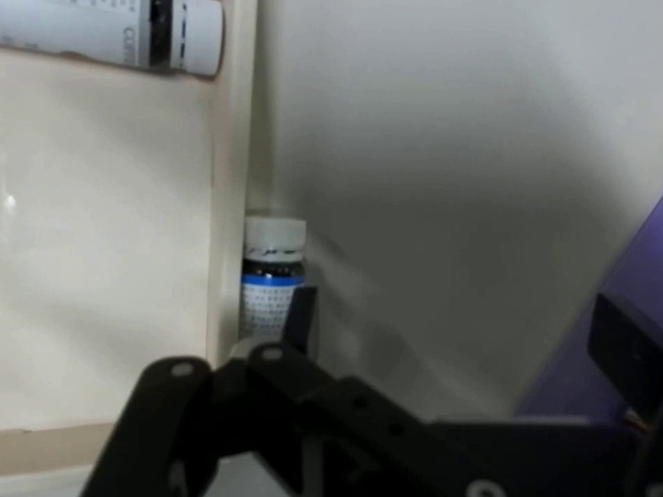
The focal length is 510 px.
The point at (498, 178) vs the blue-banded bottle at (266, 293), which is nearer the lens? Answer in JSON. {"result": "blue-banded bottle at (266, 293)"}
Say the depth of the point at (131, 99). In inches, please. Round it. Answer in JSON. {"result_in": 7}
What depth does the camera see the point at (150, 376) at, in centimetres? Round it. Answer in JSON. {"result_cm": 11}
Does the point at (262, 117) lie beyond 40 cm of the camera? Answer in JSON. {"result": false}
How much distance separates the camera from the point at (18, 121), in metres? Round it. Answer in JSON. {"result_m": 0.16}
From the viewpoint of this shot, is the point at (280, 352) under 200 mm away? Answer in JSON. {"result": true}
